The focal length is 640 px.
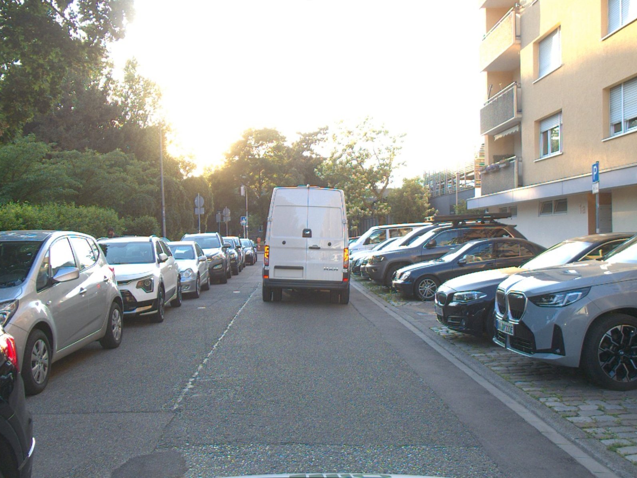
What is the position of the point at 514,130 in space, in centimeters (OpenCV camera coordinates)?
(798, -420, 2627)

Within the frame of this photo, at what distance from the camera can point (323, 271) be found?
13999 mm

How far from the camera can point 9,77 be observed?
52.9 ft

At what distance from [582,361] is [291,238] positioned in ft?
27.2

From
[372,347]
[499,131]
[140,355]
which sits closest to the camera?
[140,355]

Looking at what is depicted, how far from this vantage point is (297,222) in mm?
14055

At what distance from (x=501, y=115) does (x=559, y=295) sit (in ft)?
69.8

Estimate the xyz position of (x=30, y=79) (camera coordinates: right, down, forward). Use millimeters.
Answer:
(-6548, -3451, 14478)

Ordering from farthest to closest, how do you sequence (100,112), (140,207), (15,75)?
(100,112) → (140,207) → (15,75)

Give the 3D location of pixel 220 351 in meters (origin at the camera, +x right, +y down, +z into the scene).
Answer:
(-1.31, 1.43, 8.54)

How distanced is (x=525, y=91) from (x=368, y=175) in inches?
1472

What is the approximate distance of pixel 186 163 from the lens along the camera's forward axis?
2647 inches

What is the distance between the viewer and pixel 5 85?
16180 mm

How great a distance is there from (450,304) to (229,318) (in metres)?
4.39

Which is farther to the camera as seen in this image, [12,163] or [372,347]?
[12,163]

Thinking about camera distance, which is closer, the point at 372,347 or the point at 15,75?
the point at 372,347

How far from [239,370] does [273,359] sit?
31.3 inches

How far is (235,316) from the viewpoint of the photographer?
12216 millimetres

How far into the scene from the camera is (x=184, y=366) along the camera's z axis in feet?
24.7

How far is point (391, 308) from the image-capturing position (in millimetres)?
14460

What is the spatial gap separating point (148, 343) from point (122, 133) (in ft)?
135

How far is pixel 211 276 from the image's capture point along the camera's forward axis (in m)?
19.6

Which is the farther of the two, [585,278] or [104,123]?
[104,123]
